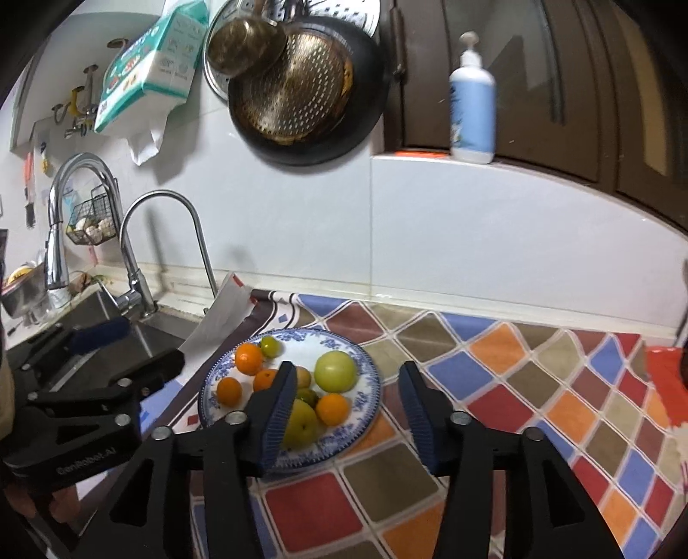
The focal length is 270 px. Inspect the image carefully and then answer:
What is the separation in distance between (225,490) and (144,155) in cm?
53.2

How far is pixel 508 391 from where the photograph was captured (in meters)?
0.270

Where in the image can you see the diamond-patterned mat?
(516, 387)

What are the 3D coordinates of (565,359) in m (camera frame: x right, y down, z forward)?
(0.324, 0.095, 0.287)

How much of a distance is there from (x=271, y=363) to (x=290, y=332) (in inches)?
2.35

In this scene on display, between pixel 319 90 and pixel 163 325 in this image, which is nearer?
pixel 319 90

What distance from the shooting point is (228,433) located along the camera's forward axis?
0.219ft

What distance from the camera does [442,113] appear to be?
0.964 feet

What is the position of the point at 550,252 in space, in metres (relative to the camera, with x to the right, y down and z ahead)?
(0.276, -0.059, 0.281)

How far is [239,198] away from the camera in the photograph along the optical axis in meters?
0.379

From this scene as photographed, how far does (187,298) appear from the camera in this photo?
1.638 feet

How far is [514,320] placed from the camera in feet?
1.057

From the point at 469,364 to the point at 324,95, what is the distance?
377 millimetres

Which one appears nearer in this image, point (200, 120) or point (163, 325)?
point (200, 120)

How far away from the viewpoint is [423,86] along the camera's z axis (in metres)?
0.279

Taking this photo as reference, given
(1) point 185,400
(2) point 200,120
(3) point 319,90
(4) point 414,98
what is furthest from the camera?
(2) point 200,120

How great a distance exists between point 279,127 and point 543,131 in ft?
1.223

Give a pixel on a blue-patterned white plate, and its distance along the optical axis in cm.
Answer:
(369, 389), 28.2 cm

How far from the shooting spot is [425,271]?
0.355 metres
